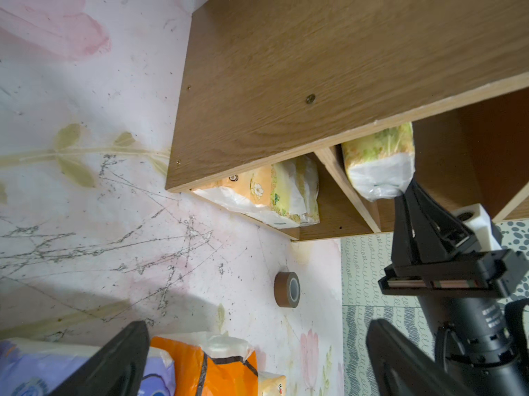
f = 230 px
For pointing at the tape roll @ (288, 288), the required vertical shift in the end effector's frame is down.
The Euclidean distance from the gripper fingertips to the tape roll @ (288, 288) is 31.9 centimetres.
